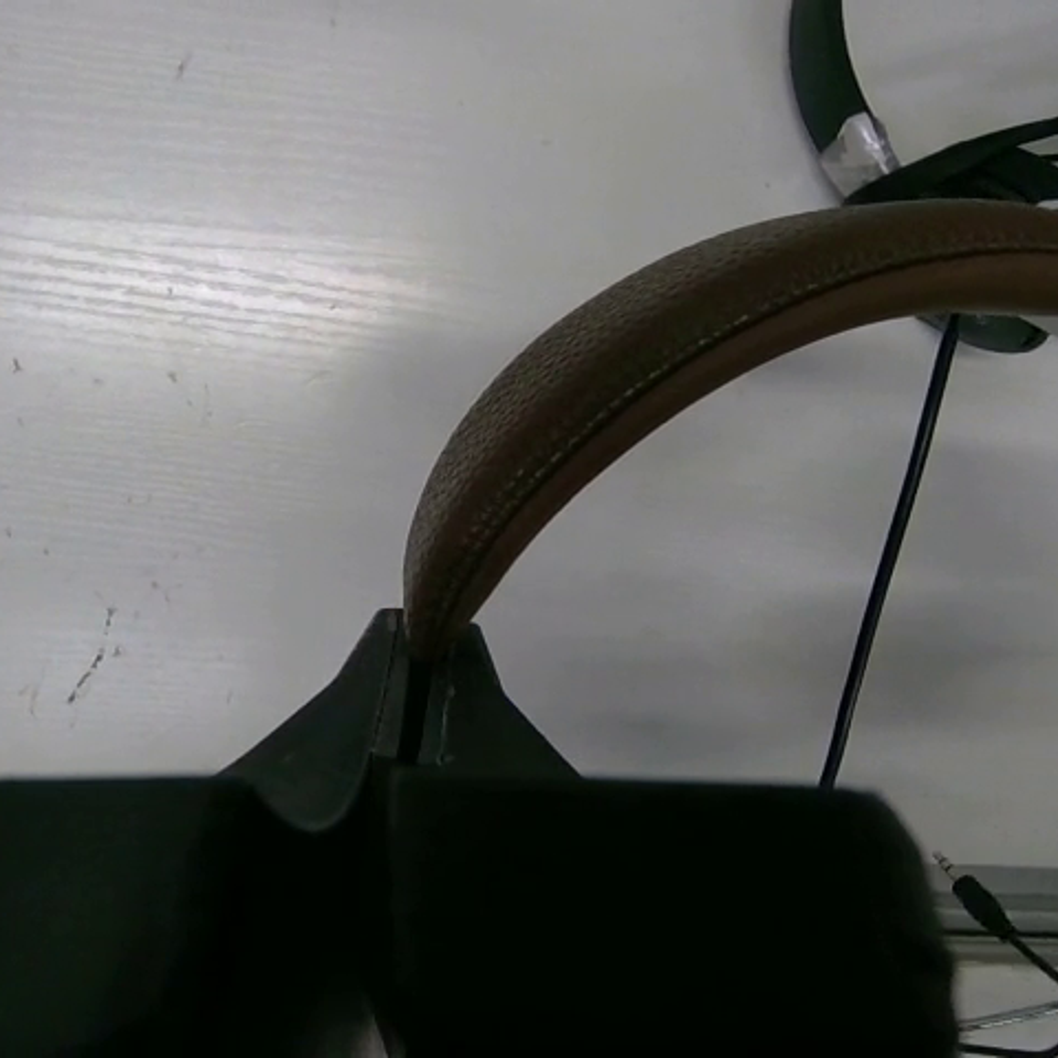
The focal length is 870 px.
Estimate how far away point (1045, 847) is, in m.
0.365
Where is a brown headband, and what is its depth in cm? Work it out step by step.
Location: (741, 298)
Edges: (413, 525), (1048, 211)
Size in pixels = sqrt((1048 - 413)^2 + (525 - 211)^2) = 708 px
True size ≈ 9.2 cm
Depth = focal length * true size / size in pixels = 870 * 9.2 / 708 = 11.3 cm
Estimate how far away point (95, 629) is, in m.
0.308
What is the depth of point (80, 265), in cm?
28.3
